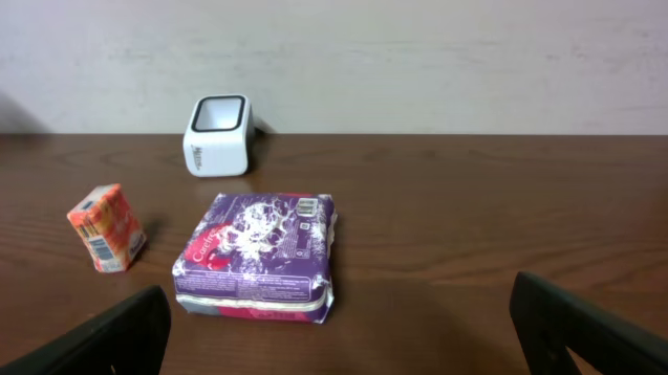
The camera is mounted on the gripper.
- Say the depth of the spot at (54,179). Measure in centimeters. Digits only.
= 49.9
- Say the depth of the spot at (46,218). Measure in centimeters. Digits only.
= 41.6
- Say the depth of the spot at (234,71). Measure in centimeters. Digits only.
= 56.0
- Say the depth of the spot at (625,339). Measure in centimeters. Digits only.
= 6.1
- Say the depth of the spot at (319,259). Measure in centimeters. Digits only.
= 26.3
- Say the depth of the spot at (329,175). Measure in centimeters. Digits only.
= 48.4
